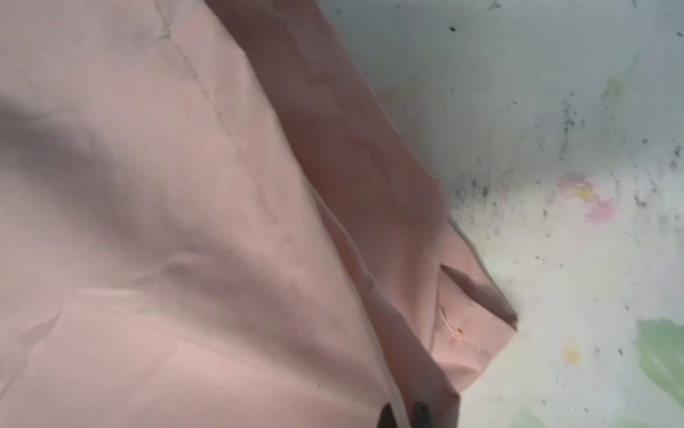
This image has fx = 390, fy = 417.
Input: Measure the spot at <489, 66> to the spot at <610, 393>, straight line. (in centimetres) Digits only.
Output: 15.0
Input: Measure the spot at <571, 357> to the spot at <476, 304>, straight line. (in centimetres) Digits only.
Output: 4.9
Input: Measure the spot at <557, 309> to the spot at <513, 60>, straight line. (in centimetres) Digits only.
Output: 10.8
